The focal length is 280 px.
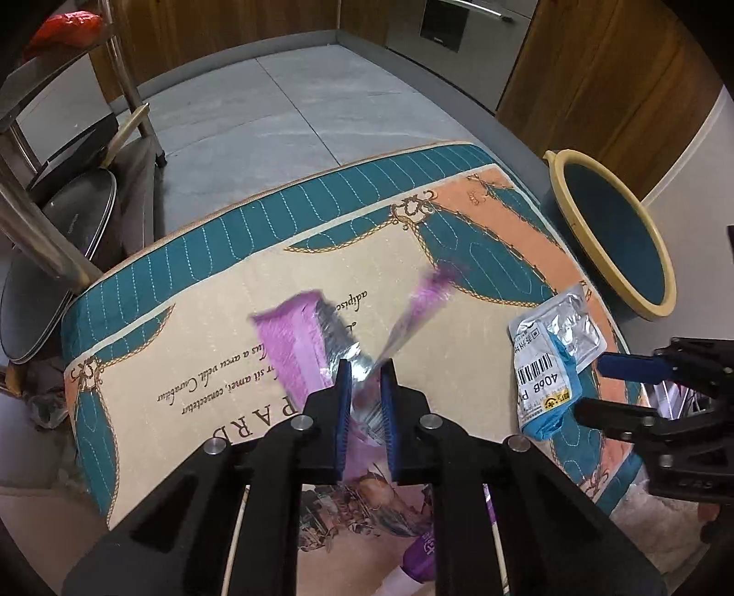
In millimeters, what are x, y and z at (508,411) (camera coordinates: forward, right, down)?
(170, 102, 78)

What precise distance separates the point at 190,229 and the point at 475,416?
267mm

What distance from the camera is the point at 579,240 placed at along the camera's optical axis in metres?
0.217

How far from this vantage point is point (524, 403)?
154 mm

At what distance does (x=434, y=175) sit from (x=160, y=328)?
10.74 inches

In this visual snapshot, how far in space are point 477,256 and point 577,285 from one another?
0.353 ft

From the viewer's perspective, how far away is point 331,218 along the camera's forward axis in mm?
219

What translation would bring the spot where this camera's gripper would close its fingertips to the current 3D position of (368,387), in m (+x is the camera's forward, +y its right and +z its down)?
(0.042, 0.004, 0.019)

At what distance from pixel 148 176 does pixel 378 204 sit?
0.517 m

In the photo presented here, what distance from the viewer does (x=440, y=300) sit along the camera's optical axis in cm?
20.1

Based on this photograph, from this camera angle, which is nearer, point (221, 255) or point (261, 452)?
point (261, 452)

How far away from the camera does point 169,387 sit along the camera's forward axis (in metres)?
0.156

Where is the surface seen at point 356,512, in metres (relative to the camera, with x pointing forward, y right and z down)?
(0.138, -0.004, 0.130)

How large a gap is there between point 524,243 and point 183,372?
300 mm

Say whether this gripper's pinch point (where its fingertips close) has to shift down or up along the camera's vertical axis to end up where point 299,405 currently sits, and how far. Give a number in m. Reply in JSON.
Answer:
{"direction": "down", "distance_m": 0.030}

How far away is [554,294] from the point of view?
211 millimetres

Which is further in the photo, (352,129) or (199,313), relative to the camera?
(352,129)

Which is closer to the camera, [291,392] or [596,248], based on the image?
[291,392]

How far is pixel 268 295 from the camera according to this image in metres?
0.190

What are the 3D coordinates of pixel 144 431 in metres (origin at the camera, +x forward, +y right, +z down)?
(0.139, -0.155, 0.093)

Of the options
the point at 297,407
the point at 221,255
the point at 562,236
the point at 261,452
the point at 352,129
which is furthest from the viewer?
the point at 352,129

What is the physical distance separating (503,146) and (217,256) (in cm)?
75.4

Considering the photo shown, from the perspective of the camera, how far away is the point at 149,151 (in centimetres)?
43.9

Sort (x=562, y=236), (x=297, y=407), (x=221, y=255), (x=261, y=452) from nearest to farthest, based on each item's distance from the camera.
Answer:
(x=261, y=452)
(x=297, y=407)
(x=221, y=255)
(x=562, y=236)

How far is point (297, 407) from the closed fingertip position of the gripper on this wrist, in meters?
0.061

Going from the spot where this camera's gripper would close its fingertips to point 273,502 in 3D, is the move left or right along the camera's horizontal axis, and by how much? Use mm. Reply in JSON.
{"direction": "left", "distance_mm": 19}

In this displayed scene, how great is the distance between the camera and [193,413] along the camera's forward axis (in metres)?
0.152
